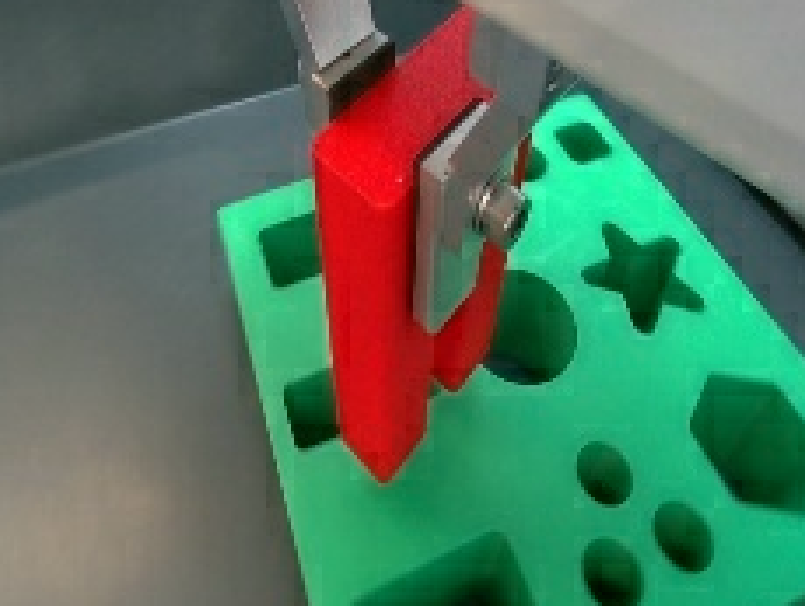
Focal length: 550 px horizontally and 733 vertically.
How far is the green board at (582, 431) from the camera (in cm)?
23.1
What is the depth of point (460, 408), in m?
0.228
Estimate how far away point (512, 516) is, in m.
0.205
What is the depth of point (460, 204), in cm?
11.4
